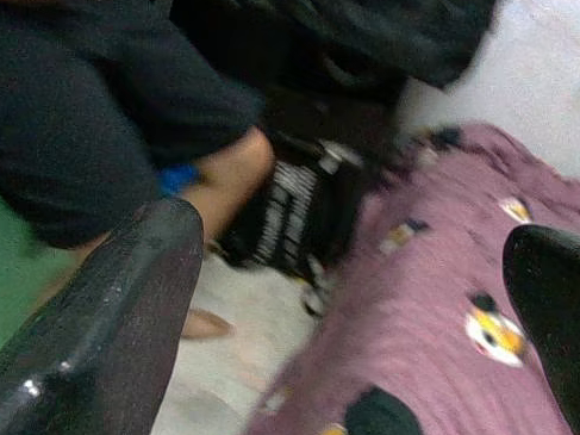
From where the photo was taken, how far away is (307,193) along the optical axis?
1151 mm

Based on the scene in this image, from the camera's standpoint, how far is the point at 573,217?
1145 mm

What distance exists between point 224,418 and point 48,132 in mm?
612

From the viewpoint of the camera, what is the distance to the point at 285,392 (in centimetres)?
83.4

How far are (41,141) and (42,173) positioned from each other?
3.7cm

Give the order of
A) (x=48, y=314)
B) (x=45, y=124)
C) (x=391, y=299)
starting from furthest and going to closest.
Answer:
(x=391, y=299) > (x=45, y=124) > (x=48, y=314)

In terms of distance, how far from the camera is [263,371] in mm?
1028

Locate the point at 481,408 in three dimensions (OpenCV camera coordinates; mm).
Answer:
(230, 229, 573)

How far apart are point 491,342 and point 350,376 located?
230mm

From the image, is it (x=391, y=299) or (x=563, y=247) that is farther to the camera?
(x=391, y=299)

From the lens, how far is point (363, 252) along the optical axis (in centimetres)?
103.5

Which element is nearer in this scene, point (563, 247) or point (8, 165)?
point (563, 247)

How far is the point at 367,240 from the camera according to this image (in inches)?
42.95

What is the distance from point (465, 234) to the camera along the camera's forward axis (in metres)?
0.904

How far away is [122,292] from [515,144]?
53.41 inches

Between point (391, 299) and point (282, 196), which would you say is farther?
point (282, 196)

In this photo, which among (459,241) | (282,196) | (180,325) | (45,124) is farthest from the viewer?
(282,196)

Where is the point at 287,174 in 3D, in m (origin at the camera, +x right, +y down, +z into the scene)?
(-0.005, -0.101, 1.132)

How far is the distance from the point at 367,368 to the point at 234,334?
535mm

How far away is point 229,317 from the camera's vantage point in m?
1.119

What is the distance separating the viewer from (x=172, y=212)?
91mm

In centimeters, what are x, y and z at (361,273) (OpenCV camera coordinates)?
(13.8, 10.7, 93.0)

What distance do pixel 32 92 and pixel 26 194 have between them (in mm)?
120
